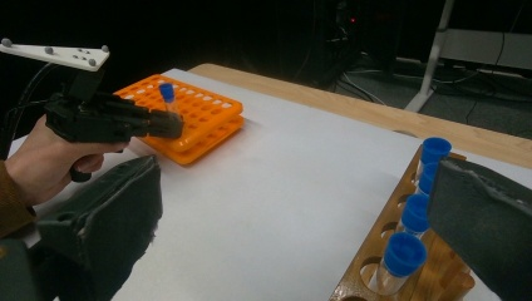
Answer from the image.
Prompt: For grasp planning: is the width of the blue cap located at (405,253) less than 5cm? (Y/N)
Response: Y

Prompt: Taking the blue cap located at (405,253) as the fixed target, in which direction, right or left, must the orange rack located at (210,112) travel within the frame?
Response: right

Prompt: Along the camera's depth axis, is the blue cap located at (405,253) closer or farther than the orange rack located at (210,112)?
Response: closer

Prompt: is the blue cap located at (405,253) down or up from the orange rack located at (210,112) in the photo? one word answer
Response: down

